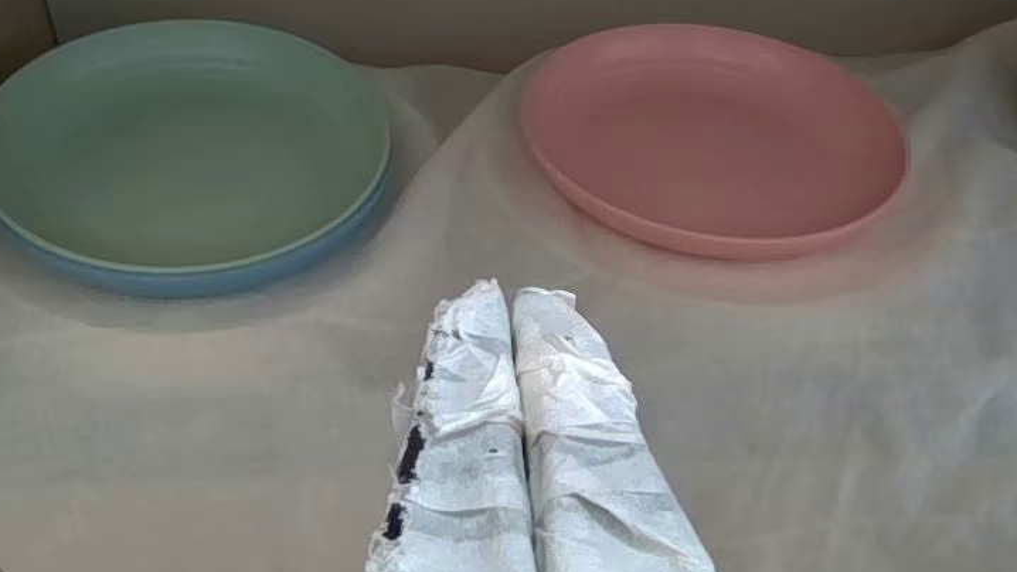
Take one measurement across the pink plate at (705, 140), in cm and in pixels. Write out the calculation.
True size ≈ 19.6 cm
Endpoints: (522, 114), (906, 169)
Size in pixels = √((906 - 522)² + (169 - 114)²) = 388 px
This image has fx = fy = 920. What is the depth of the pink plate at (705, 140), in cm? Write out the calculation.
Distance = focal length · true size / size in pixels = 920 · 19.6 / 388 = 46.5 cm
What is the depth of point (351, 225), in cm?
42.3
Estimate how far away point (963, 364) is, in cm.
40.9
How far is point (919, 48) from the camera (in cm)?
65.0
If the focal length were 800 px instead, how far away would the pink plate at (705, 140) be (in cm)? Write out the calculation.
Distance = focal length · true size / size in pixels = 800 · 19.6 / 388 = 40.4 cm
